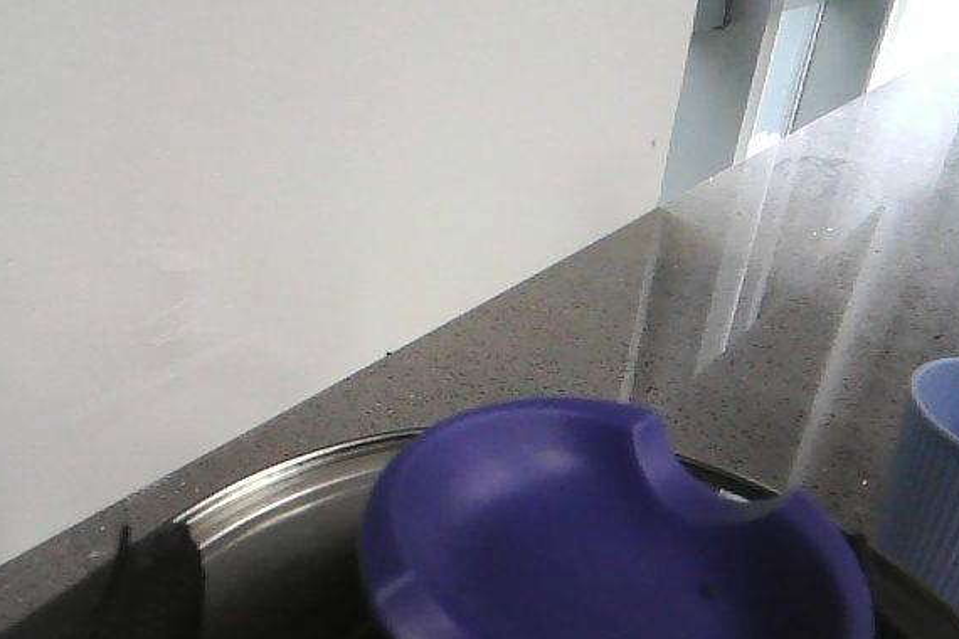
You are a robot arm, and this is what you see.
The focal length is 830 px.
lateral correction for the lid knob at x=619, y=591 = Right.
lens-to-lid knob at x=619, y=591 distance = 106 mm.
